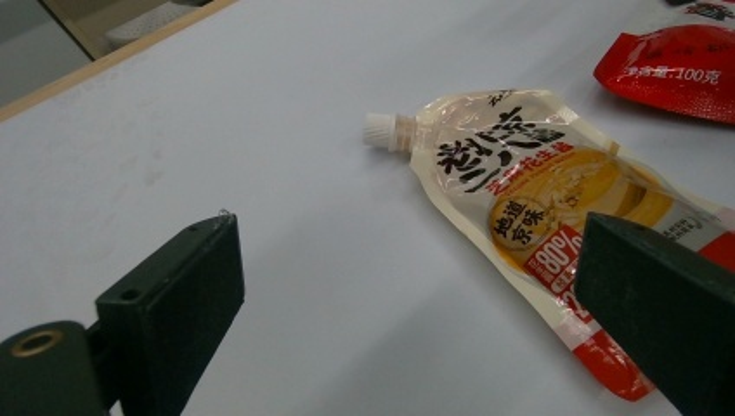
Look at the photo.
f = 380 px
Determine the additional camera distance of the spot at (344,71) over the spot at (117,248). approximately 5.7 centimeters
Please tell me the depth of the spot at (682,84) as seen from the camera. approximately 17.6 centimeters
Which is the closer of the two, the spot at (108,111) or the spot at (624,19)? the spot at (624,19)
